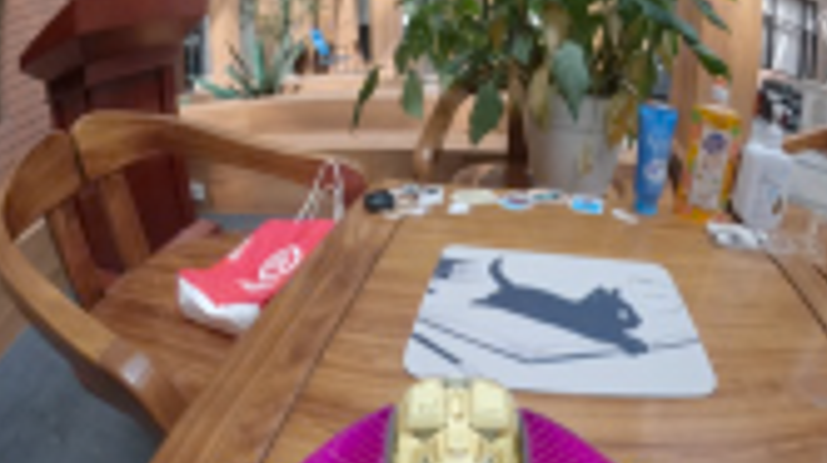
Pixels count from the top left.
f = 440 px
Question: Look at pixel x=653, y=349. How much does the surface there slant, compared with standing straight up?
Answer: 90°

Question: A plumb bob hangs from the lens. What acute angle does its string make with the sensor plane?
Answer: 26°

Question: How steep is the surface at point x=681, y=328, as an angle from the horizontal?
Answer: 0°

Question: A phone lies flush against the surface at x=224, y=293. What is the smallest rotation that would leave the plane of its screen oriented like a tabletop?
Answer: 17°

